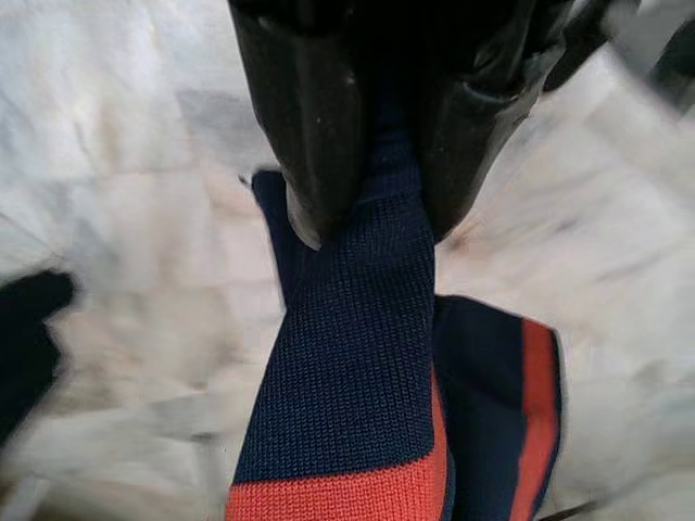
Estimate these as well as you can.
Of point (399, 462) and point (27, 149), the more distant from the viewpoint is point (27, 149).
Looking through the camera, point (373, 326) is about 0.073m away.
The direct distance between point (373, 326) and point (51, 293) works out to 0.838m.
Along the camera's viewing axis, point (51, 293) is 0.739m out.
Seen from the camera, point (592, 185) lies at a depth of 0.818m.
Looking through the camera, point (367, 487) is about 0.069m away.
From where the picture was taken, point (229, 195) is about 0.807m away.
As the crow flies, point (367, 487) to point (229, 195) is 0.789m.
